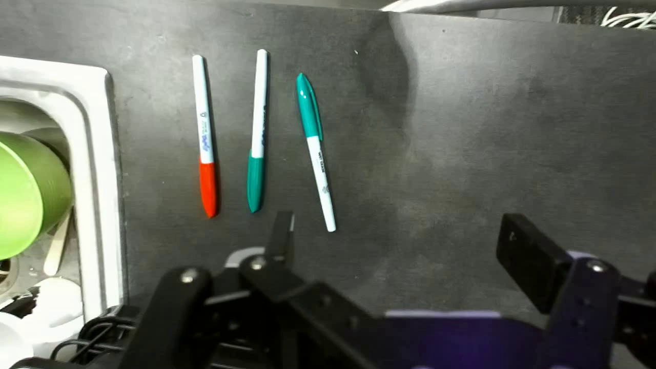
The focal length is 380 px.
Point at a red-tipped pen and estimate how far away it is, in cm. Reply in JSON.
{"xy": [205, 135], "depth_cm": 32.9}
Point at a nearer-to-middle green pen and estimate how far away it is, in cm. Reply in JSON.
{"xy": [316, 154], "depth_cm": 33.2}
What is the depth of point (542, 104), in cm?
32.8
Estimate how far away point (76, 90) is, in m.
0.328
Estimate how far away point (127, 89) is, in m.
0.330
